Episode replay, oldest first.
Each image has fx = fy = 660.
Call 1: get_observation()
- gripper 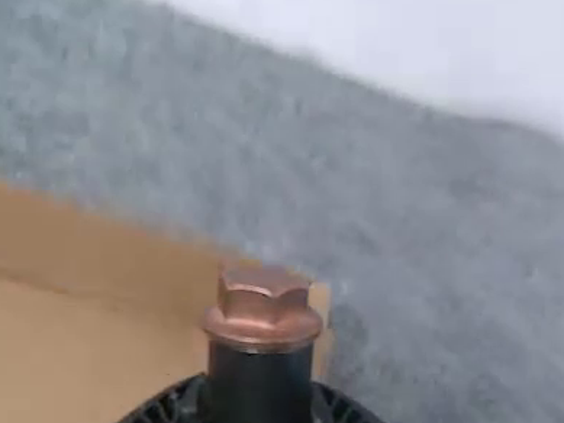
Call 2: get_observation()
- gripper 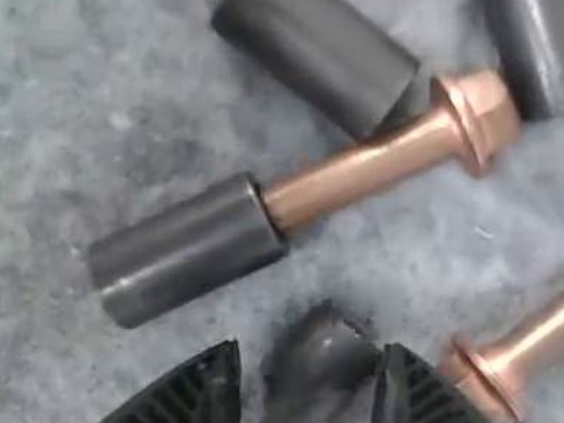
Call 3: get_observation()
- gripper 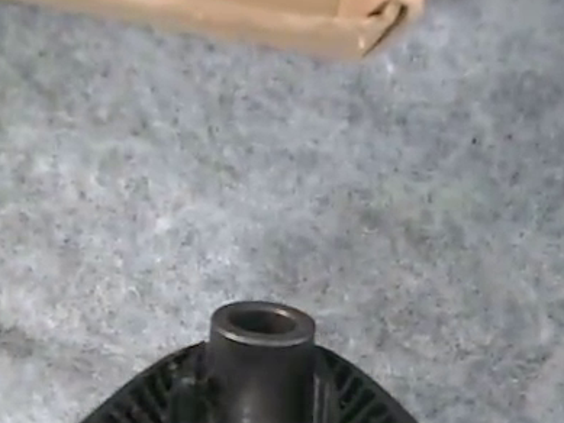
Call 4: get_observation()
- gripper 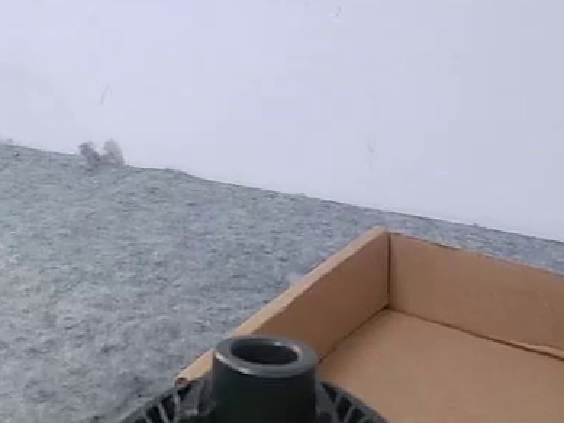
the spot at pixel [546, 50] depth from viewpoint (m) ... 0.388
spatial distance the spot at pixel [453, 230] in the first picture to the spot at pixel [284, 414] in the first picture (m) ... 0.221
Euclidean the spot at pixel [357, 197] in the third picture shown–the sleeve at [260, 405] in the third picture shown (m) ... 0.052
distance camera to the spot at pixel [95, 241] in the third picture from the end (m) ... 0.135
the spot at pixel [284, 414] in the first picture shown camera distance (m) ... 0.114
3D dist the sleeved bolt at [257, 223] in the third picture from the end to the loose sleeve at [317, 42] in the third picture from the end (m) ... 0.034
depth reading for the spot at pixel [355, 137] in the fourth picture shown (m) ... 0.459
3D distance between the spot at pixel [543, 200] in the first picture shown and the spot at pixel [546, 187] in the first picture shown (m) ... 0.009
